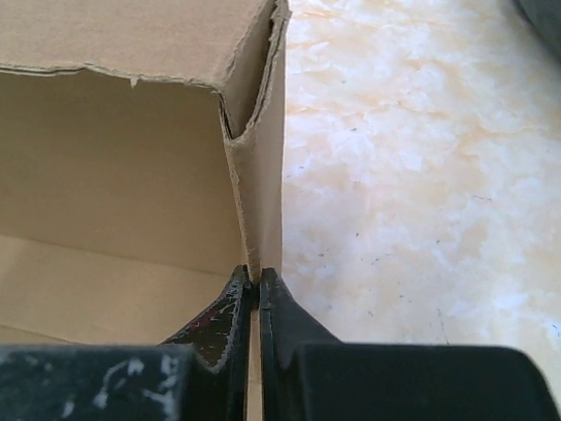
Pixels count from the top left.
For this image, determine the depth of point x=454, y=78. -> 342mm
Point x=510, y=161 farther than point x=107, y=148 by? -> 158mm
How far back is point x=3, y=337 relative to point x=245, y=165, as seen by the camera? -> 137mm
Tell me how far into the scene point x=178, y=166 sits, measured from the camera. -> 146mm
Estimate depth: point x=448, y=218. -> 279mm
In three-dimensional space, how far apart are point x=178, y=166 and point x=510, y=161? -> 257mm
